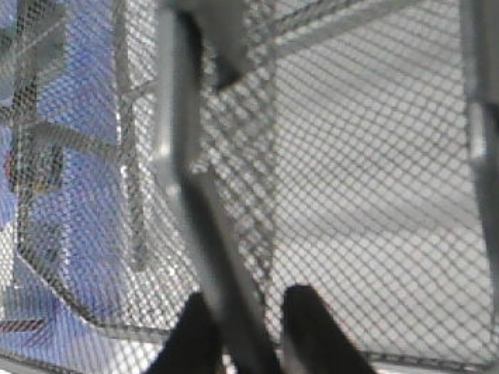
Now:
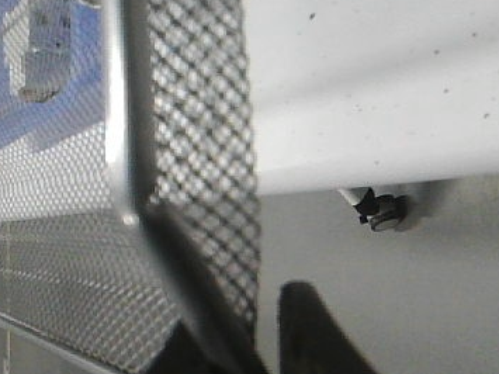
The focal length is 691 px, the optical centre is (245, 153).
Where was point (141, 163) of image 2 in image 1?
moved
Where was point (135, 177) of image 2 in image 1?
moved
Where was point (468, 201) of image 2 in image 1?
hidden
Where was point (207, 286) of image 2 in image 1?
on the gripper
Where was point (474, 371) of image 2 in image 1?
out of view
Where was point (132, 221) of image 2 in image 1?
moved
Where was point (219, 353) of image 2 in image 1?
on the gripper
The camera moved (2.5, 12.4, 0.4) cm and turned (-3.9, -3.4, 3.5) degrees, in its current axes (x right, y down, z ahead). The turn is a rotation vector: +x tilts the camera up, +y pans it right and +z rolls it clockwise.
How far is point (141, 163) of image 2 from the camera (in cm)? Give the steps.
Match in image 1: it moved, so can't triangulate
Depth by eye ≈ 8.1 cm
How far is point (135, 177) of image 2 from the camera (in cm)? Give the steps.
Match in image 1: it moved, so can't triangulate
Depth by eye ≈ 8.1 cm
